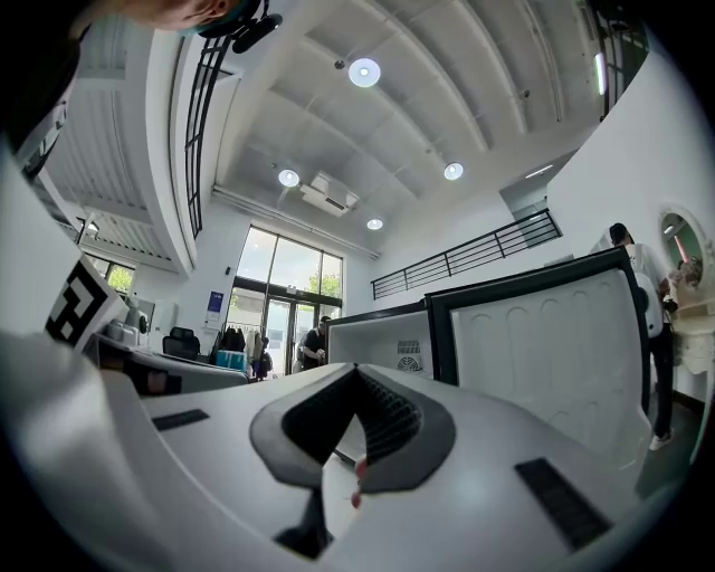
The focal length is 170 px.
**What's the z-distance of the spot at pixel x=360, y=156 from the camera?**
382.5 cm

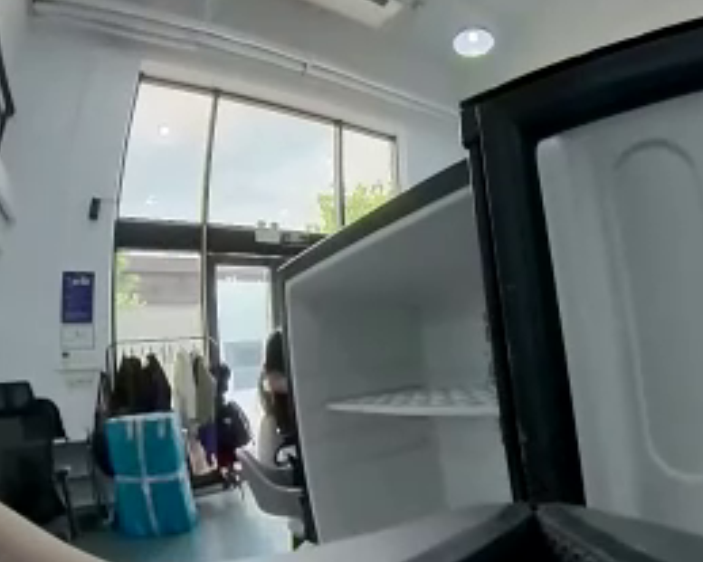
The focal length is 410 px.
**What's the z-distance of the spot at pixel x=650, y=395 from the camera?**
13.0 cm

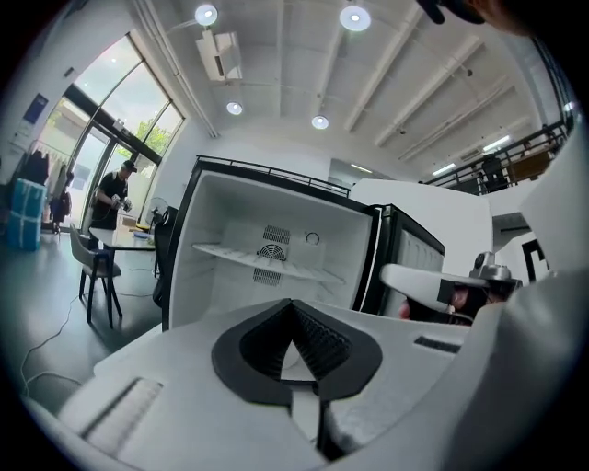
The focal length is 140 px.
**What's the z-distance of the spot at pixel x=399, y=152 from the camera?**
426.8 cm

